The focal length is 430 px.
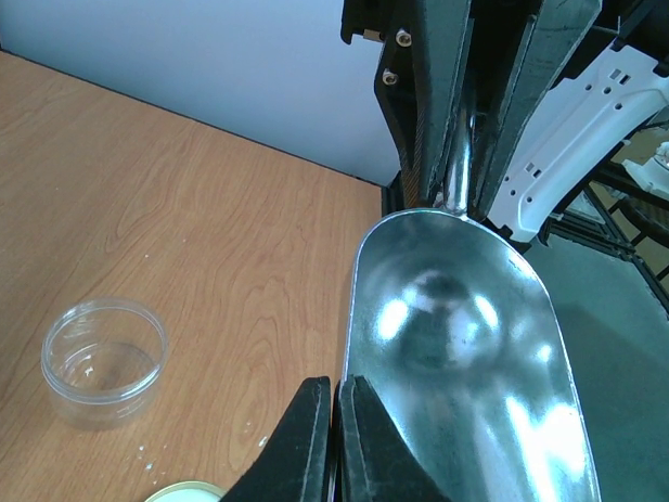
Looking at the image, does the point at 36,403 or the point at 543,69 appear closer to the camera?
the point at 543,69

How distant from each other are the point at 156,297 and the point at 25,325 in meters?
0.109

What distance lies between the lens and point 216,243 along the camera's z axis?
19.88 inches

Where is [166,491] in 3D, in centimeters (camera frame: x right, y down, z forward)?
(-12.1, 17.3, 30.1)

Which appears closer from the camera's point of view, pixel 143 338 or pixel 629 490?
pixel 143 338

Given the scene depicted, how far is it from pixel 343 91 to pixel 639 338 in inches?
25.00

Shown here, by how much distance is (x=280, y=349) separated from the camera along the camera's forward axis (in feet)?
1.410

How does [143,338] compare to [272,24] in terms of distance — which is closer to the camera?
[143,338]

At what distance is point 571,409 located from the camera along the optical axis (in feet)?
0.407

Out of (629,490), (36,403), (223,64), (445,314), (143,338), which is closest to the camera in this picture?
(445,314)

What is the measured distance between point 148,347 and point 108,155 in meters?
0.299

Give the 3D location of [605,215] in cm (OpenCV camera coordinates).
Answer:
(66.5, -8.8, 103.4)

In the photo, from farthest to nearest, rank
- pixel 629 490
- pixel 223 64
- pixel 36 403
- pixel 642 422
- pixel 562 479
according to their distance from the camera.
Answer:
pixel 223 64 → pixel 642 422 → pixel 629 490 → pixel 36 403 → pixel 562 479

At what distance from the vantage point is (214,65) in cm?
69.9

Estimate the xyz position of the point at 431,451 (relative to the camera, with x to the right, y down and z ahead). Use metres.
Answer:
(0.029, 0.060, 0.125)

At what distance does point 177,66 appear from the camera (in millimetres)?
704

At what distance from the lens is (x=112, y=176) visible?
52.4 cm

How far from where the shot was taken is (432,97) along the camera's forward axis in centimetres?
13.0

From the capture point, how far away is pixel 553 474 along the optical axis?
115 millimetres

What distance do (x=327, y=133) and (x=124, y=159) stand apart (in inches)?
13.80

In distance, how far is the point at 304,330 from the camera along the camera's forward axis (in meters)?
0.458

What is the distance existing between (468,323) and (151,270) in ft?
1.260
